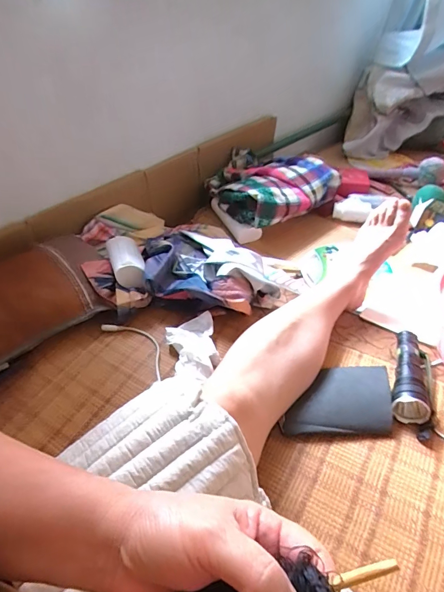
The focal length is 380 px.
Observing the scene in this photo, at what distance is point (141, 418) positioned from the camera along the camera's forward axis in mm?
392

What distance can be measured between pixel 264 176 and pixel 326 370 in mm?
583

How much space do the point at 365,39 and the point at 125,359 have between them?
1212mm

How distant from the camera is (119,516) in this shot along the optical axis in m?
0.212

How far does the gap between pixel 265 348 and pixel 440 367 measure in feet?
0.975

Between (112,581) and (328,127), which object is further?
(328,127)

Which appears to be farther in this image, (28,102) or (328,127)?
(328,127)

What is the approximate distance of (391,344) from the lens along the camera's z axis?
0.642m

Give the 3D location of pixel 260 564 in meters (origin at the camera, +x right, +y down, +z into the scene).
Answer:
(0.018, 0.124, 0.176)

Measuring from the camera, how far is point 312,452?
498mm

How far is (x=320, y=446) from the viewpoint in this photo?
50.3cm

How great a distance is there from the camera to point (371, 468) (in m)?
0.478

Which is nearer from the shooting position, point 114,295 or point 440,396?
point 440,396

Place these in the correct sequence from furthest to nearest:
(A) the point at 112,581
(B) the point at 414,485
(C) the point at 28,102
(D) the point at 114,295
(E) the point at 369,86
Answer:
(E) the point at 369,86 → (C) the point at 28,102 → (D) the point at 114,295 → (B) the point at 414,485 → (A) the point at 112,581

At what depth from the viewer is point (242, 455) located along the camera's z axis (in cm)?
38.5

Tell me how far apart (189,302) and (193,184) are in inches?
19.28

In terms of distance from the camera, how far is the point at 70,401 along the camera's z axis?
1.905ft

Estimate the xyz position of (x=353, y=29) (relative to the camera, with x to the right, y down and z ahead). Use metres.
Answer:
(0.375, -0.763, 1.087)

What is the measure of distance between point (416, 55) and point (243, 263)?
1.070m

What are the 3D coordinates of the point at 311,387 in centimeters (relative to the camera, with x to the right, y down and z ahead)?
(13.0, 13.4, 55.6)

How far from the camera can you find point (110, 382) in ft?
1.961

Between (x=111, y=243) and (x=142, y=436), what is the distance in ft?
1.653

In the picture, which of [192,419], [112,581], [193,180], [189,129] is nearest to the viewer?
[112,581]
